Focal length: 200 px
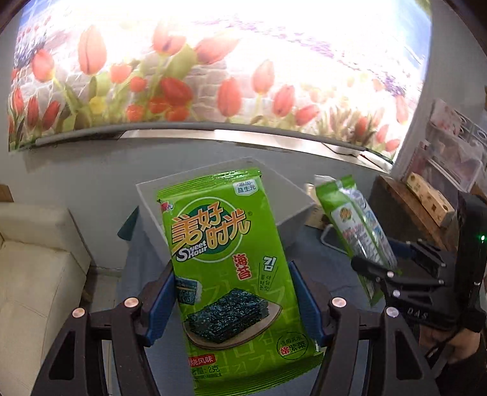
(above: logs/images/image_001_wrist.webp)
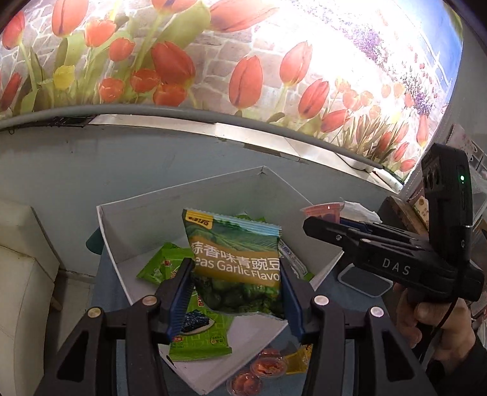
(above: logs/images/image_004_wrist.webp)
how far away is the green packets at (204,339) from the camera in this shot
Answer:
I'd estimate 19 cm.
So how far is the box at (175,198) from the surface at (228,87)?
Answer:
They're about 21 cm apart.
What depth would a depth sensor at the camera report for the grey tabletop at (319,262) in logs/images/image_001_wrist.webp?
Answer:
Maybe 41 cm.
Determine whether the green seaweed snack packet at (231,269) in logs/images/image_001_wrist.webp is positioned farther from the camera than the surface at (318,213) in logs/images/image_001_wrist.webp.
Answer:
No
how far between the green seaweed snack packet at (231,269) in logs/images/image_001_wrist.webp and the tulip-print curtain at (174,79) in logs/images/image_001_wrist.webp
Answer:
roughly 44 cm
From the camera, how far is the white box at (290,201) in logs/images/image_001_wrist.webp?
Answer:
I'd say 43 cm.
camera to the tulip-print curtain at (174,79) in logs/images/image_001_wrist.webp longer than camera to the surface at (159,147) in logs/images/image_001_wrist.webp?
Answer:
No
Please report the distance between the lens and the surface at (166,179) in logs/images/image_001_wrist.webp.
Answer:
35 cm or so.
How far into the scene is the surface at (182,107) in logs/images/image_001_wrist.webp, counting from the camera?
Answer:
42 cm, roughly.
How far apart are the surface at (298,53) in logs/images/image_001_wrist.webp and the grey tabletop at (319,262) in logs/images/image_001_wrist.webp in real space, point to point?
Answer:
approx 52 cm
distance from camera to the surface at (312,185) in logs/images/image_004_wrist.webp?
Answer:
It's about 51 cm away.
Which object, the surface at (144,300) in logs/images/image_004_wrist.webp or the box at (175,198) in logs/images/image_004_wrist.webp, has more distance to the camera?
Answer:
The box at (175,198) in logs/images/image_004_wrist.webp lies farther out.
